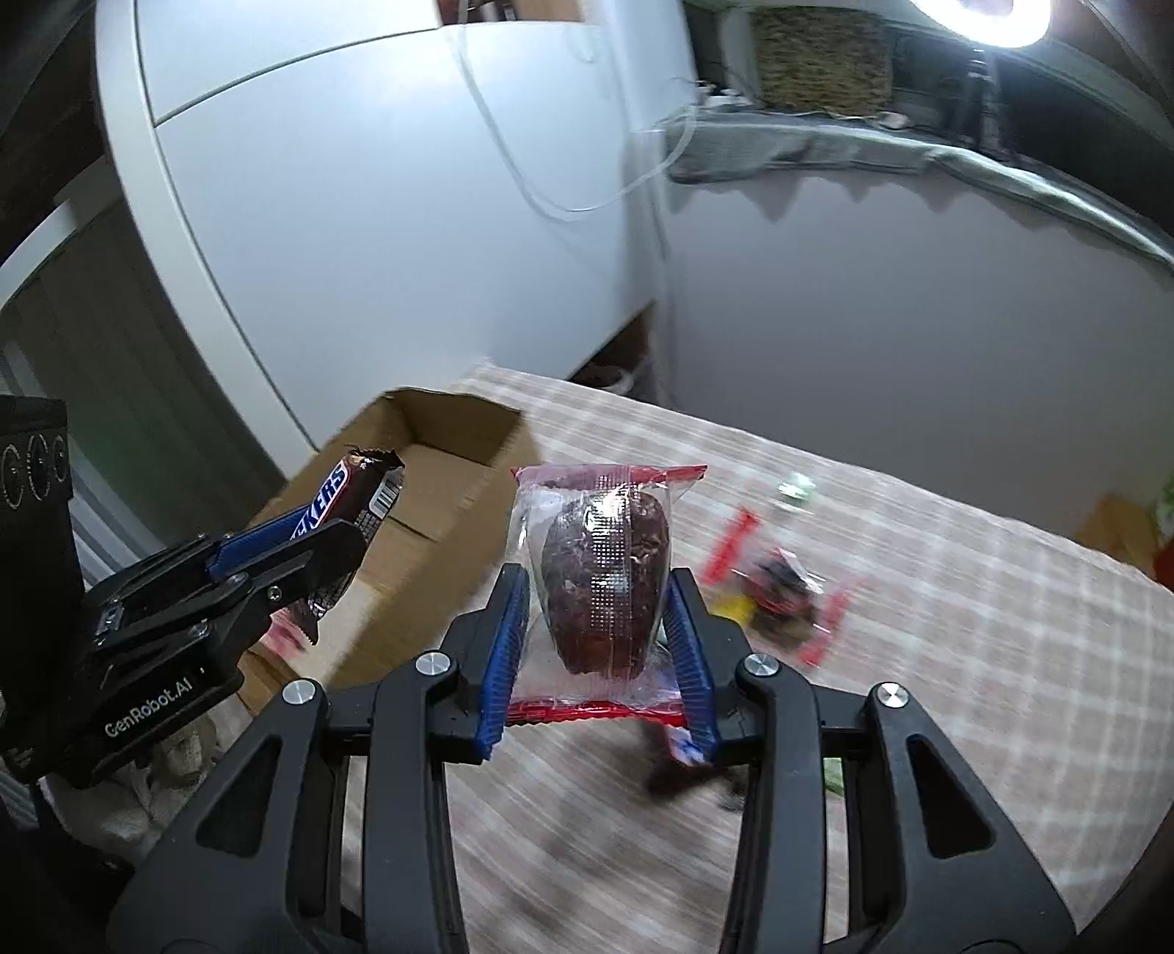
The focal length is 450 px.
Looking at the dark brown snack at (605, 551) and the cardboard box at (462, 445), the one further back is the cardboard box.
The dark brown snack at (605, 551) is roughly three centimetres across.
